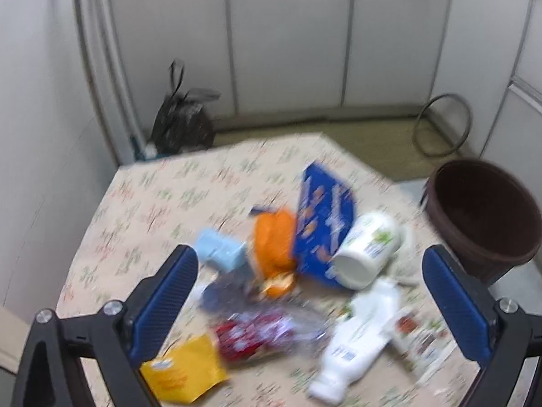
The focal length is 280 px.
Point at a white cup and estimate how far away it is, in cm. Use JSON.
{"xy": [366, 253], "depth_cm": 28.3}
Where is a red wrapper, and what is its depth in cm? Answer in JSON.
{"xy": [249, 335], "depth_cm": 24.1}
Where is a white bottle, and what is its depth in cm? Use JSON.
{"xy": [357, 353], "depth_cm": 23.9}
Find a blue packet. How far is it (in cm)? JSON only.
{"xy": [326, 213], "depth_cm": 36.2}
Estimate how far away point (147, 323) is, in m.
0.063
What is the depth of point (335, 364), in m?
0.231
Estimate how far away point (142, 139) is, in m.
0.911
